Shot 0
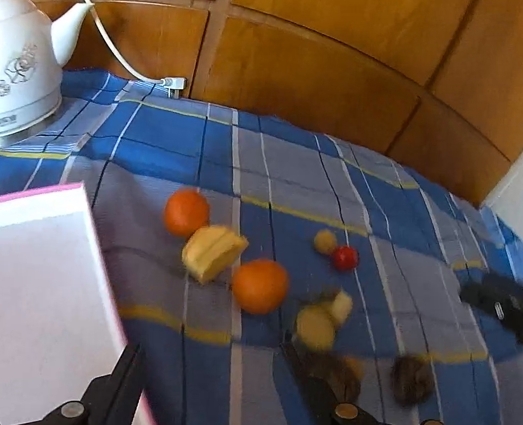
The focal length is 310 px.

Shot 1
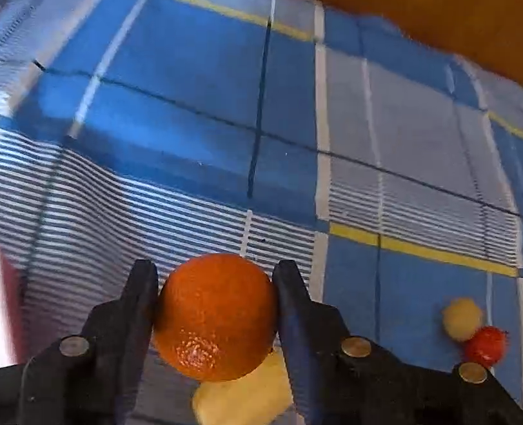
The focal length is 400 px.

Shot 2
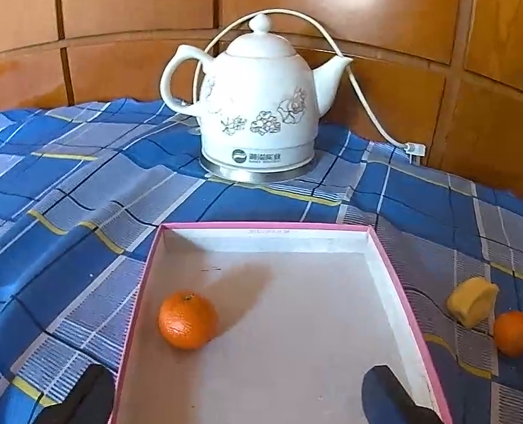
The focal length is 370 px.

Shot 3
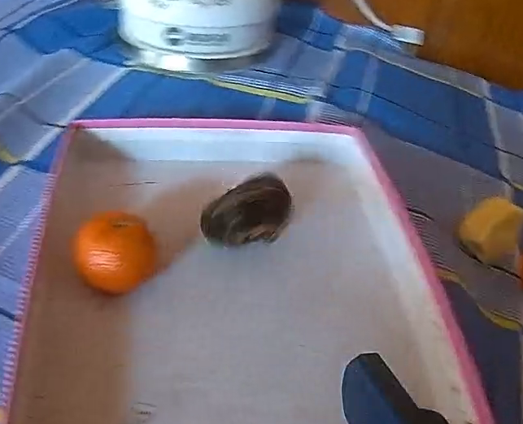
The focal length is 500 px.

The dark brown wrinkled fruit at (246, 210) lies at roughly 25 centimeters from the camera.
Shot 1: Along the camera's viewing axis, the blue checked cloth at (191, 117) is 21 centimeters out.
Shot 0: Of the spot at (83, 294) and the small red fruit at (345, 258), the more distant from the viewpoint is the small red fruit at (345, 258).
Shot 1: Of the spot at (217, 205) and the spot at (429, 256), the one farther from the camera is the spot at (429, 256).
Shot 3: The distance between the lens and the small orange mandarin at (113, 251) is 21 centimeters.
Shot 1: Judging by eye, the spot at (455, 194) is 26 centimeters from the camera.
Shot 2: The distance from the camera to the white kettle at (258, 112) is 40 centimeters.
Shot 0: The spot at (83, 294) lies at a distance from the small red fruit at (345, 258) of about 23 centimeters.
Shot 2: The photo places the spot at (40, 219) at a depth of 35 centimeters.
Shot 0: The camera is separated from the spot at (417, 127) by 55 centimeters.
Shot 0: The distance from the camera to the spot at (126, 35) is 39 centimeters.
